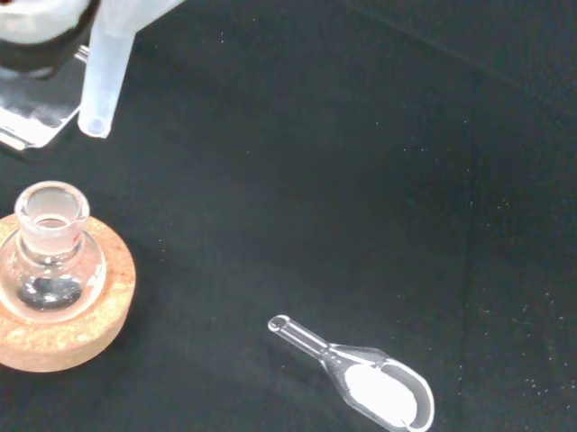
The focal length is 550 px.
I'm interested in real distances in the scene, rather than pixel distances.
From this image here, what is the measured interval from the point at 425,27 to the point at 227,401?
0.460 m

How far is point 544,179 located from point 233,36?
312 mm

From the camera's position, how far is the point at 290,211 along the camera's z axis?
0.383 meters

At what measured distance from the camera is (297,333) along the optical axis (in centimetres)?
31.7

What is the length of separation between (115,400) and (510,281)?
29.7 centimetres

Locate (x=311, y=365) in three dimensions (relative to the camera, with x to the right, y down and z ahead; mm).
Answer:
(12, 87, 323)

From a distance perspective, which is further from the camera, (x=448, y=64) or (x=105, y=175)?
(x=448, y=64)

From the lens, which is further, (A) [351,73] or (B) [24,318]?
(A) [351,73]

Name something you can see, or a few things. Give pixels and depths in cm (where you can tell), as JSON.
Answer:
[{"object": "cork ring", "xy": [77, 333]}, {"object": "small round-bottom flask", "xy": [50, 252], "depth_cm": 23.3}]

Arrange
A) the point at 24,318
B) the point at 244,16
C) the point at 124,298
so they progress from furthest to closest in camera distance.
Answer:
1. the point at 244,16
2. the point at 124,298
3. the point at 24,318

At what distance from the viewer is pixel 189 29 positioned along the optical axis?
0.454 metres

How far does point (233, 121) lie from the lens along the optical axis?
1.352 feet

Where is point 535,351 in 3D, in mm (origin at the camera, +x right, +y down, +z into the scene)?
(172, 95, 392)

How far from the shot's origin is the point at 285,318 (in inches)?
12.51

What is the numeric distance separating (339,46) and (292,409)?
0.344 m

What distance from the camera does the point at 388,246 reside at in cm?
39.8

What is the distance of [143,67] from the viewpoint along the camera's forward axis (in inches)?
16.15

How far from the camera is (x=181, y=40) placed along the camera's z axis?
0.442 metres
